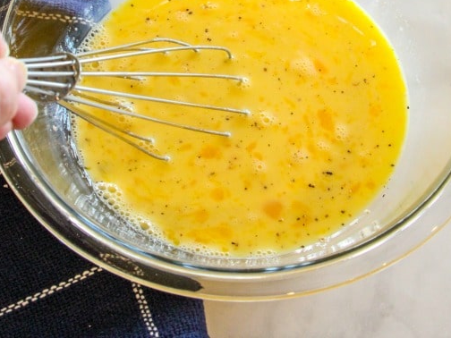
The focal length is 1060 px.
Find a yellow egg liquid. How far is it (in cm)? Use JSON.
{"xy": [284, 97], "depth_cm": 43.1}
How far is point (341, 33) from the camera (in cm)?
45.0
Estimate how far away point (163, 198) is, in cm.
41.8
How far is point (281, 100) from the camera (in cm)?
43.0
